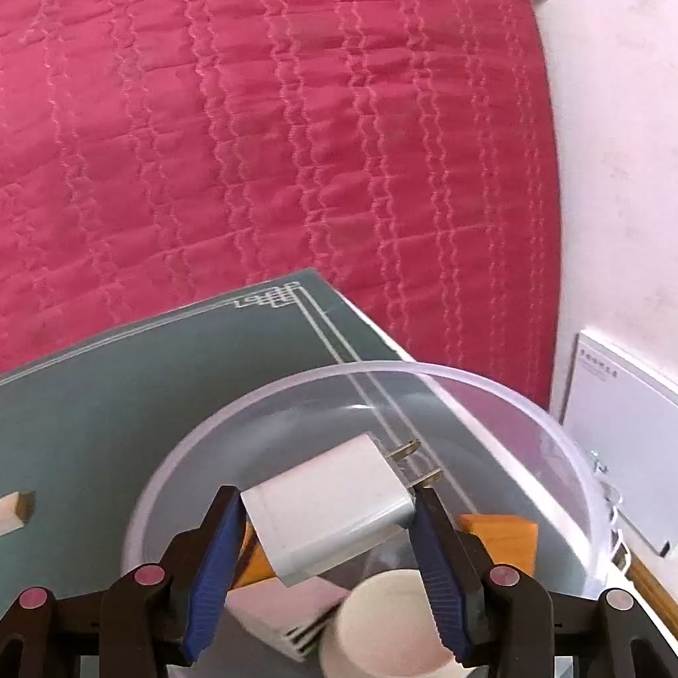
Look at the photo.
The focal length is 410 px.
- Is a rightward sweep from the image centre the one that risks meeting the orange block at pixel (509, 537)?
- Yes.
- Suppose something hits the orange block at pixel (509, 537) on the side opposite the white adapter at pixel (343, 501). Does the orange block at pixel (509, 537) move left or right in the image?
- Left.
